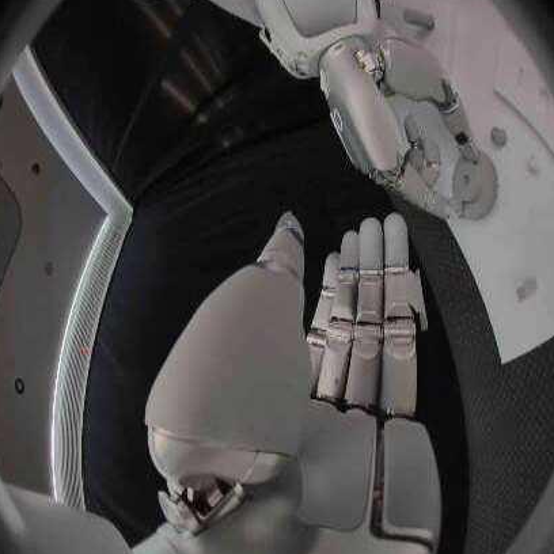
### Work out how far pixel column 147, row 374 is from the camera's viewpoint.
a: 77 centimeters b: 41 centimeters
a

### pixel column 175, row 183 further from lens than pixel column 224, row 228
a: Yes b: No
a

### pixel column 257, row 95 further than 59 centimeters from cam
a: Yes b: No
a

